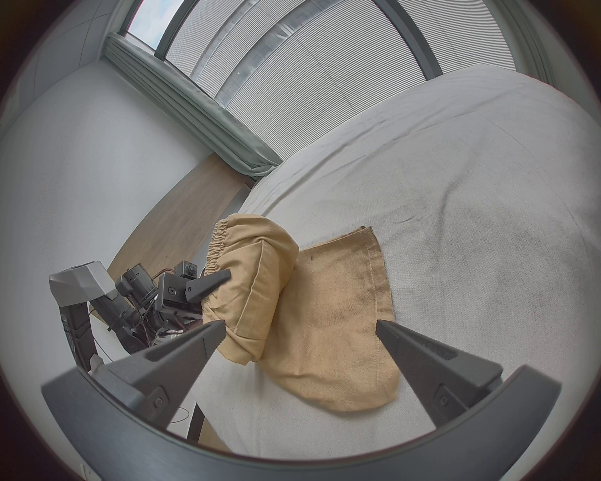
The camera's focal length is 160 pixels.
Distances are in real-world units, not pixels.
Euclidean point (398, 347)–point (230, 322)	164 millimetres
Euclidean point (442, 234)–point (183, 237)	1178 millimetres
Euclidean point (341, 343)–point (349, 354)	19 millimetres
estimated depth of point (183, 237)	896 millimetres
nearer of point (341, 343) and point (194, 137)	Point (341, 343)
